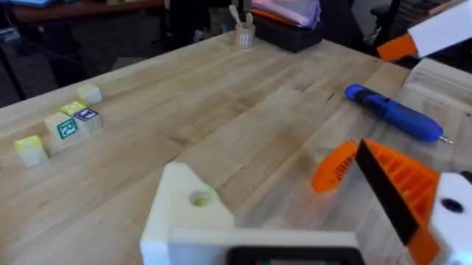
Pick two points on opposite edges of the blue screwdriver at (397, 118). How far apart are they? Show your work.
Actual size ≈ 4.5 cm
Edges: (394, 126), (404, 106)
Size in pixels = √((404 − 394)² + (126 − 106)²) = 22 px
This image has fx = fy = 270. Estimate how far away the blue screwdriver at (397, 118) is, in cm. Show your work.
Depth = focal length × actual size / size in pixels = 270 × 4.5 / 22 = 55.2 cm
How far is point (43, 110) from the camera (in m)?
0.49
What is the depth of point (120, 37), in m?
2.63
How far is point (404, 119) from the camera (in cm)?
52.9
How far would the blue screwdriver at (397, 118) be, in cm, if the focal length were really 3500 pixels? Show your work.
Depth = focal length × actual size / size in pixels = 3500 × 4.5 / 22 = 715.9 cm
